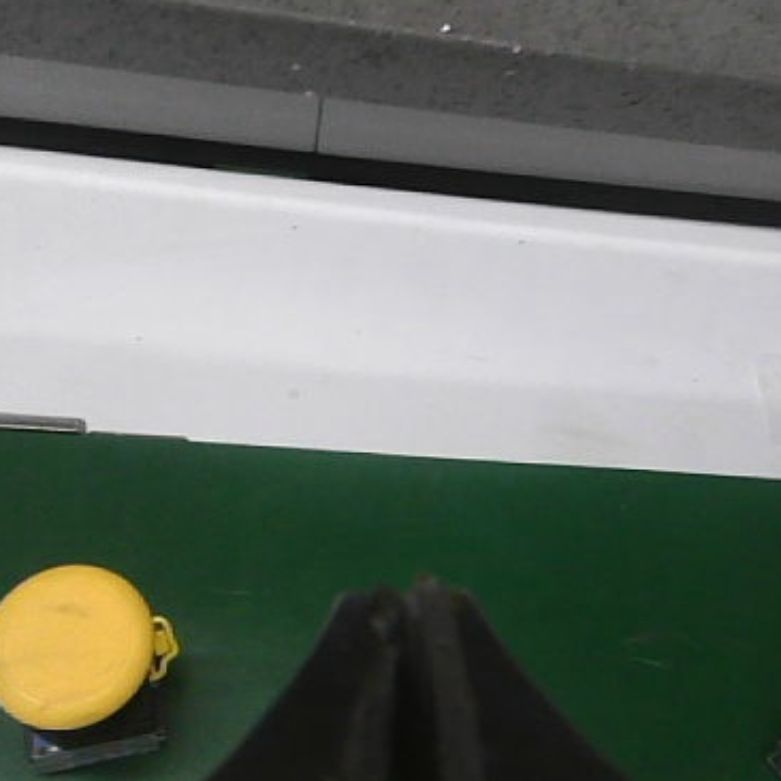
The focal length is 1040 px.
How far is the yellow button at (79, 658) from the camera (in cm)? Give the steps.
Actual size ≈ 4.1 cm
Opposite edges: (20, 582), (117, 707)
Apparent size = √((117 - 20)² + (707 - 582)²) = 158 px
Distance = focal length · actual size / apparent size = 1040 · 4.1 / 158 = 27.0 cm
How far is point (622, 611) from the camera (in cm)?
33.8
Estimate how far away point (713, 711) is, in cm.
32.6
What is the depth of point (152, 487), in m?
0.334
